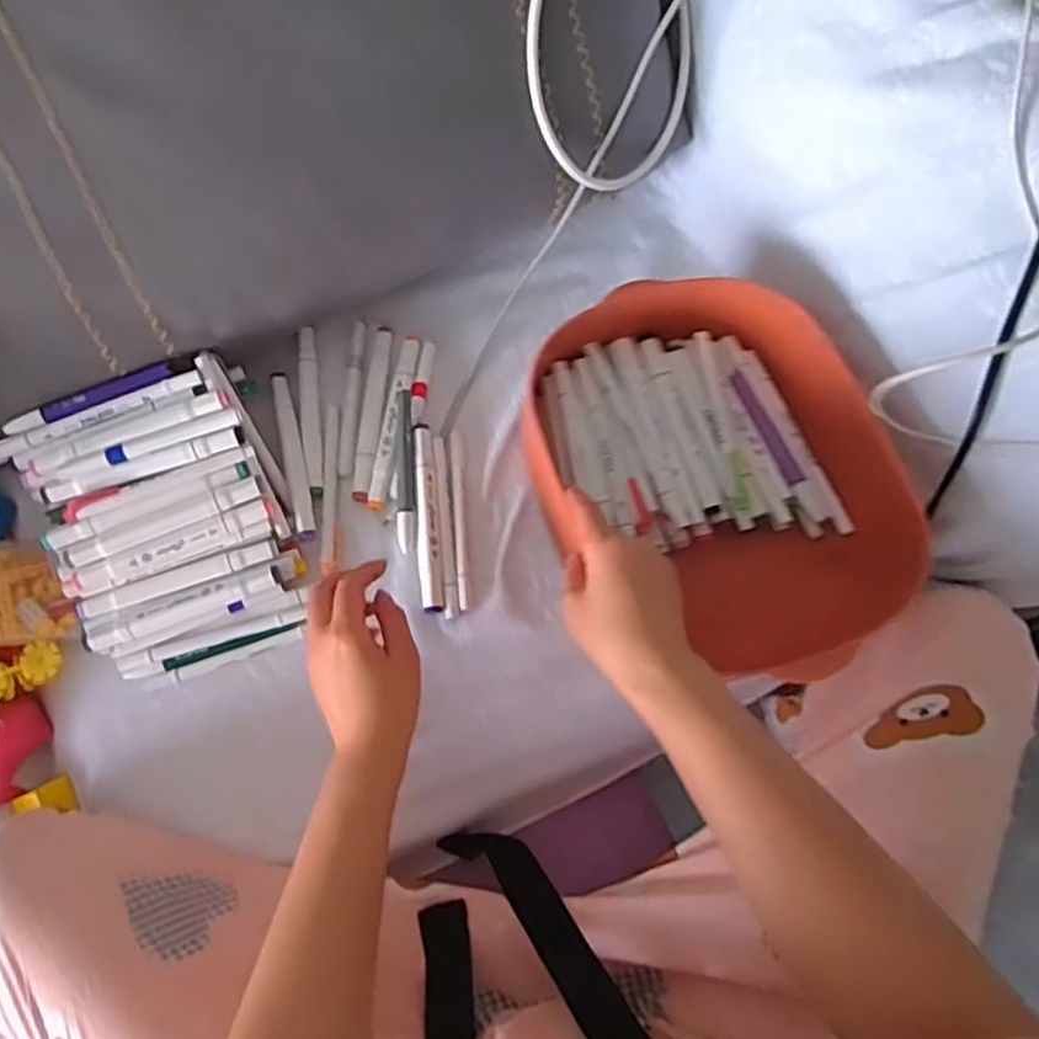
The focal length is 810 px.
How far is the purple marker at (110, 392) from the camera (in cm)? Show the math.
Opposite edges: (3, 430), (194, 359)
Real size across the view ~ 14.9 cm
Size in the image = sqrt((194 - 3)**2 + (430 - 359)**2) = 204 px
Distance from the camera = focal length * real size / size in the image = 810 * 14.9 / 204 = 59.2 cm
